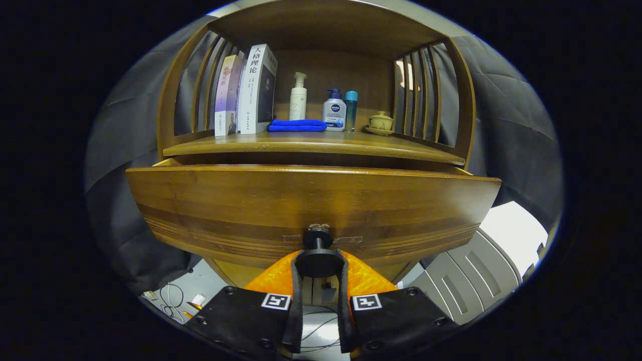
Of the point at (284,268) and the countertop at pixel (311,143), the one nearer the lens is the point at (284,268).
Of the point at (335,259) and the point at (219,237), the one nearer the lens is the point at (335,259).
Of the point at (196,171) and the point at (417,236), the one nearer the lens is the point at (196,171).
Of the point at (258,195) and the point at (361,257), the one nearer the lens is the point at (258,195).
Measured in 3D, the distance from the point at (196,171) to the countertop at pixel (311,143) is 0.135 m.
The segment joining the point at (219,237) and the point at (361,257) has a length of 0.151 m.
